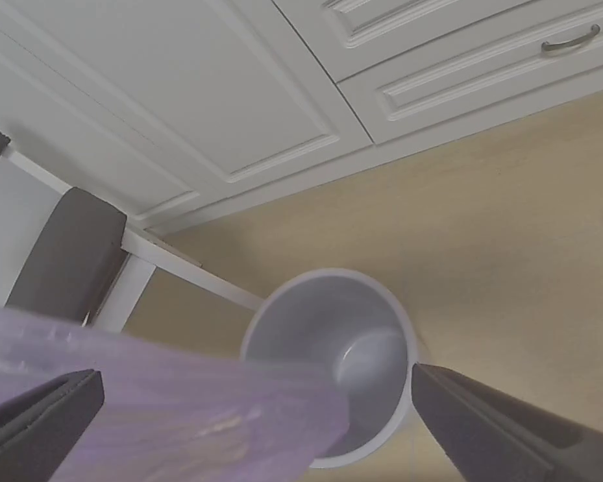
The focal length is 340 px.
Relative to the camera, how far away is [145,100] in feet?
1.819

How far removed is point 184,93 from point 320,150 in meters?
0.302

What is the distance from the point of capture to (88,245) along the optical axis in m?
0.375

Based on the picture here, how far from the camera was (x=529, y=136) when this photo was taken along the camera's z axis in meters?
0.576

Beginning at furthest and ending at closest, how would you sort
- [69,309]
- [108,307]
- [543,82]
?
1. [543,82]
2. [108,307]
3. [69,309]

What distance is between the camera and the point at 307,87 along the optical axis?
54.3cm

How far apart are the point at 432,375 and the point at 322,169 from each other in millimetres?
691

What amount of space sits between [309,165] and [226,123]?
208mm

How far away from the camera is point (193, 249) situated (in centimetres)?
98.7

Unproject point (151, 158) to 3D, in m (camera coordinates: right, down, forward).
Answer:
(-0.347, -0.189, 0.713)

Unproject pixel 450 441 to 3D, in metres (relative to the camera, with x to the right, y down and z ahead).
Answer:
(0.041, 0.054, 0.082)

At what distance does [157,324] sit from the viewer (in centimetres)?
93.1

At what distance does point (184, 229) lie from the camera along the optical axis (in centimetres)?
104.5

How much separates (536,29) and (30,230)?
1.366 m

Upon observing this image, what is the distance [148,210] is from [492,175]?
881mm

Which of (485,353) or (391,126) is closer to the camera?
(485,353)

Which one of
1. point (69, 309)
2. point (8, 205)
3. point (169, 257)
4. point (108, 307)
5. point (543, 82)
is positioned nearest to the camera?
point (69, 309)

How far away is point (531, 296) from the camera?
483 mm

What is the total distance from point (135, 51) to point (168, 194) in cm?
44.7

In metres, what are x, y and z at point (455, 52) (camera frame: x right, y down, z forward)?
(0.255, -0.290, 0.468)

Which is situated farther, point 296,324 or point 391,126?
point 391,126

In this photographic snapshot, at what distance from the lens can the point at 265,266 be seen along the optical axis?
31.75 inches

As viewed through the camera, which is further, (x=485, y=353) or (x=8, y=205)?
(x=8, y=205)
